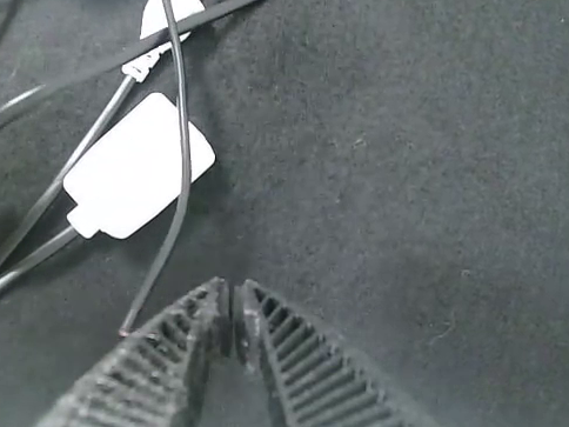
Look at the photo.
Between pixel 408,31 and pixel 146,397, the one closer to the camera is pixel 146,397.
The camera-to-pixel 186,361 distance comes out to 0.100 metres.
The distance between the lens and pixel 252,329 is 0.120 metres.
